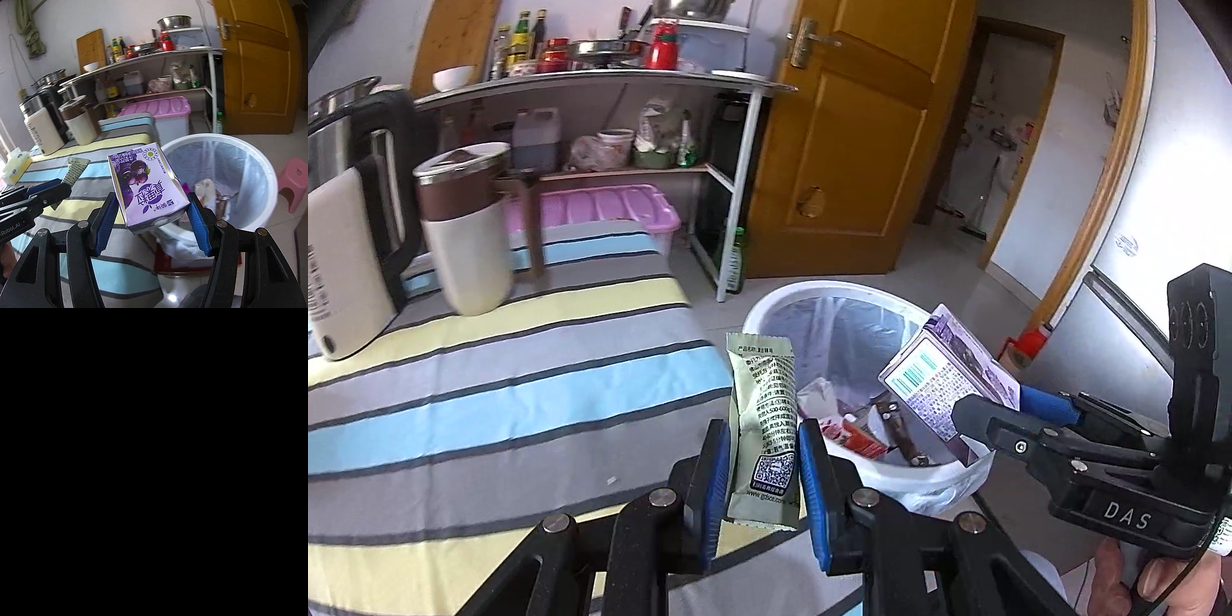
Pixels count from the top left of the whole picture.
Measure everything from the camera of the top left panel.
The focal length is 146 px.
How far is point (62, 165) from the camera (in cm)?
35.3
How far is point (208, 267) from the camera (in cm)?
30.0
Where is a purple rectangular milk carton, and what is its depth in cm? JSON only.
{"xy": [147, 189], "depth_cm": 11.3}
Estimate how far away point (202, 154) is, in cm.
33.2
